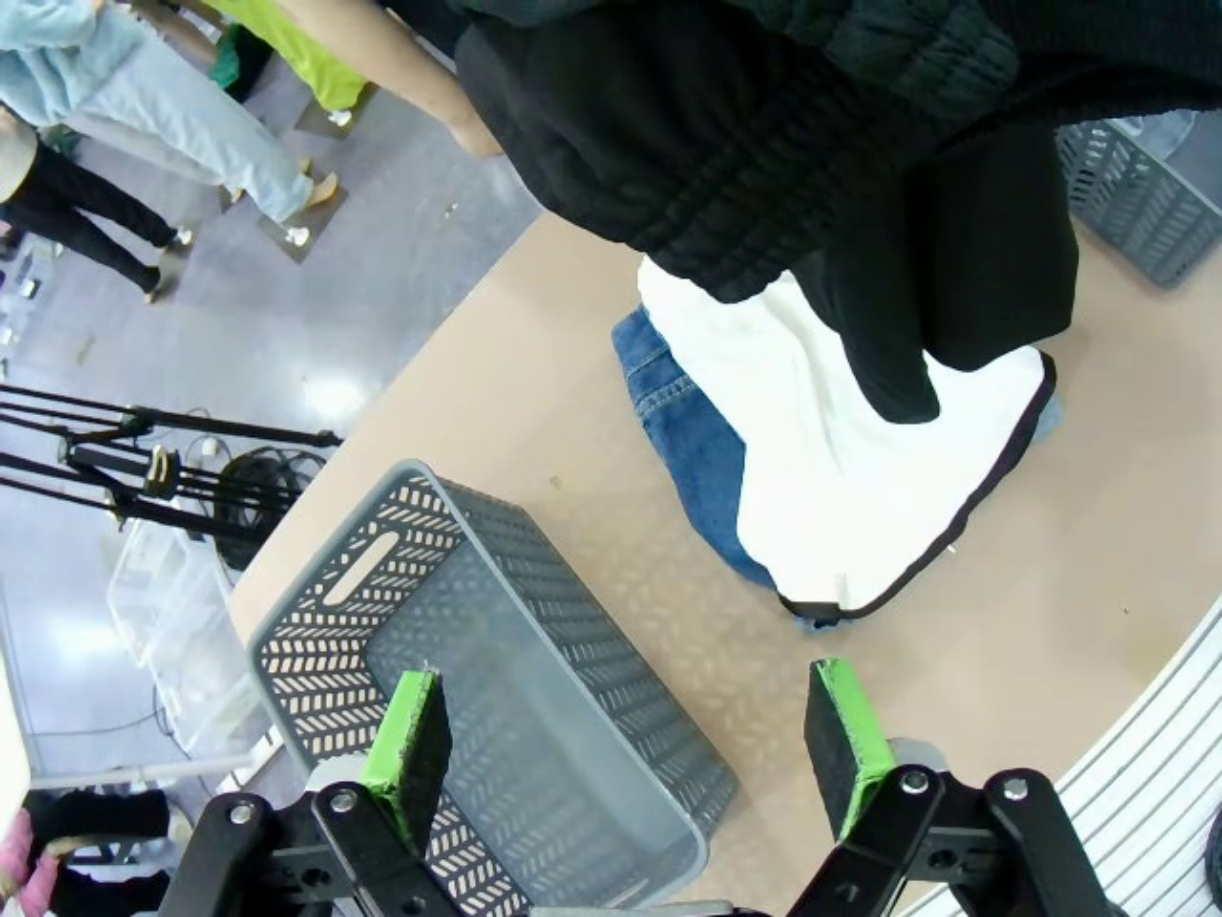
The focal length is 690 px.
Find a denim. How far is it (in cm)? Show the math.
Pixel: (701, 453)
Opposite edges: (666, 466), (733, 433)
Apparent size = √((733 − 666)² + (466 − 433)²) = 75 px
Actual size ≈ 5.0 cm
Distance from the camera = focal length × actual size ÷ apparent size = 690 × 5.0 ÷ 75 = 46.0 cm
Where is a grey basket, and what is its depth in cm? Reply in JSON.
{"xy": [587, 791], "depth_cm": 46.8}
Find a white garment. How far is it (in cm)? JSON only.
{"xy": [850, 495], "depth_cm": 36.9}
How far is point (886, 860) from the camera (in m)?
0.08
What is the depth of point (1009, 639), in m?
0.38
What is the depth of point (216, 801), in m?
0.09
